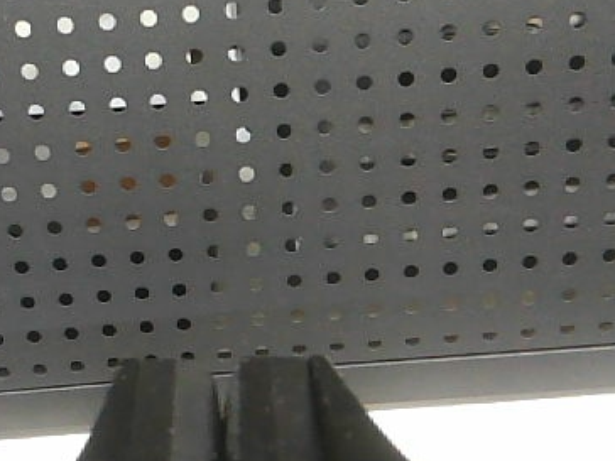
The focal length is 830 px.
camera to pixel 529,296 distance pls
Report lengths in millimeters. That's 358 millimeters.
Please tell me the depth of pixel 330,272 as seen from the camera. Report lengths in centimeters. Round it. Somewhere near 35 centimeters.
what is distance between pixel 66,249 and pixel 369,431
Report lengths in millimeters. Best guess: 259 millimeters.
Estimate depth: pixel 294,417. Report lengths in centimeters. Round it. Pixel 294,417 sits about 10 centimeters away.
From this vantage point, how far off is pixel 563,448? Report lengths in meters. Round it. Maybe 0.35 meters.
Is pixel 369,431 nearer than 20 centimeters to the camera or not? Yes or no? Yes
